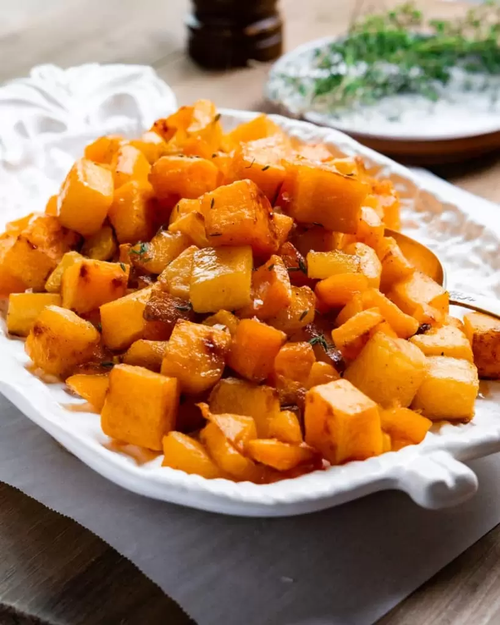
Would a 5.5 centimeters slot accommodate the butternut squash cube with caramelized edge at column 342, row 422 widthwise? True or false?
True
